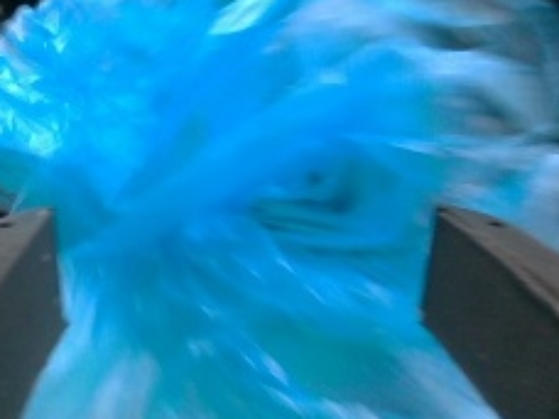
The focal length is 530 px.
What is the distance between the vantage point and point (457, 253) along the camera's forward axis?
9.9cm

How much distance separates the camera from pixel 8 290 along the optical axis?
7.4 cm

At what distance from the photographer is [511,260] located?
8.8 centimetres

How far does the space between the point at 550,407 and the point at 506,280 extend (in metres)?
0.02

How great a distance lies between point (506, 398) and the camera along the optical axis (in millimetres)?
87

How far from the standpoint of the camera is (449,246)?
0.333ft

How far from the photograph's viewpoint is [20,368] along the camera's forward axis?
80mm

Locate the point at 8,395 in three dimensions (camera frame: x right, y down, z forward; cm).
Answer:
(-4.1, 2.8, 7.5)

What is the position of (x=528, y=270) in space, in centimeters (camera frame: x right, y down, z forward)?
(3.6, 0.9, 8.5)

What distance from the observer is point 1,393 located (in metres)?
0.07

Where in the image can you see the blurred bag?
(261,216)

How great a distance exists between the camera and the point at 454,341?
10.0 centimetres
